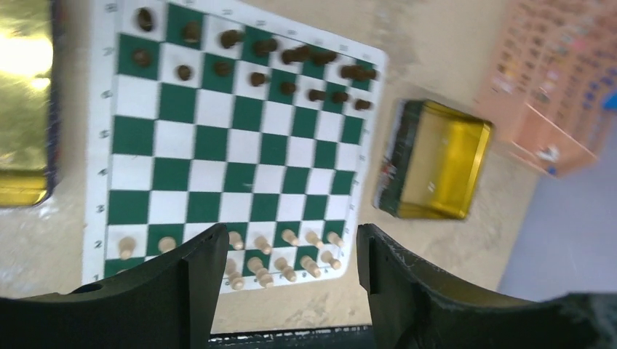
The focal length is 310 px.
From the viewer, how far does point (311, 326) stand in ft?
1.575

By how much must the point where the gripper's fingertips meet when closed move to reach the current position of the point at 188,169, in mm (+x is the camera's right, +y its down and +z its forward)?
(-126, -34, 187)

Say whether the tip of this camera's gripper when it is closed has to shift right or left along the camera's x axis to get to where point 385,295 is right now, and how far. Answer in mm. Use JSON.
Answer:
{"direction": "right", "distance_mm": 32}

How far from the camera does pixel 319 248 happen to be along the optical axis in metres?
0.420

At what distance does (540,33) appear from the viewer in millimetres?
481

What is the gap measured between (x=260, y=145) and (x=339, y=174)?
0.123m

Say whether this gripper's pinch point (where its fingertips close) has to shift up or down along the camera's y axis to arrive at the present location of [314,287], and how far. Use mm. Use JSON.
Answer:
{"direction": "down", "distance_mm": 139}

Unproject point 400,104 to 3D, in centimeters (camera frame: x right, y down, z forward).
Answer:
(12.6, -10.6, 45.1)

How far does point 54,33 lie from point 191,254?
10.75 inches

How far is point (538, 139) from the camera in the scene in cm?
51.9

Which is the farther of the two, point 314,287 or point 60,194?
point 314,287

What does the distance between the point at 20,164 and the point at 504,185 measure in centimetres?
76.5

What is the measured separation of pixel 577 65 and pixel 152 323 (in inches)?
28.35

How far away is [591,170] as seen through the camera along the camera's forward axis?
26.82 inches

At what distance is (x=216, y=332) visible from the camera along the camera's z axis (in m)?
0.401

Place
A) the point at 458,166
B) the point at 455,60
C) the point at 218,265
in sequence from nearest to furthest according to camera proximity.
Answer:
the point at 218,265
the point at 455,60
the point at 458,166

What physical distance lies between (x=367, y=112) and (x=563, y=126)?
40.0 centimetres

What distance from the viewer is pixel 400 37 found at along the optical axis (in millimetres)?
434

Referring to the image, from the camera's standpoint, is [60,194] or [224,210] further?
[224,210]

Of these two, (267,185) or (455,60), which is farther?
(455,60)

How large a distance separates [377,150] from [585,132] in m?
0.457

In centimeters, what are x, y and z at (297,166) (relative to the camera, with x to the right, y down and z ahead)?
(-1.9, -1.3, 39.9)

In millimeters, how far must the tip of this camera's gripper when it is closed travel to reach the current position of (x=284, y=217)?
263

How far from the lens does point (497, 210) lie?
668 millimetres

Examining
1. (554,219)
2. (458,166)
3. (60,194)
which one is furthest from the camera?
(554,219)

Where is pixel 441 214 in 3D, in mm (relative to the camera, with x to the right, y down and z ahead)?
(213, 62, 520)

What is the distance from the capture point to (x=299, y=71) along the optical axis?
0.371 m
